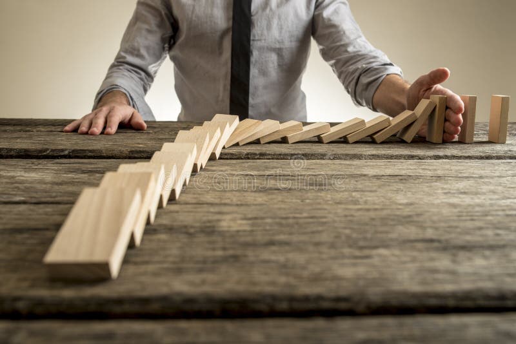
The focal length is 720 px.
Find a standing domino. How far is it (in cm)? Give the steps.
Location: (498, 118)
Edge pixels: (496, 142), (500, 95)
Apparent size = sqrt((500 - 496)^2 + (142 - 95)^2) = 47 px
Physical size: about 7.3 cm
Depth = focal length * physical size / apparent size = 720 * 7.3 / 47 = 111.8 cm
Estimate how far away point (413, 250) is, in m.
0.711
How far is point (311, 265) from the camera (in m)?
0.687
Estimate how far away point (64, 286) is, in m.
0.659
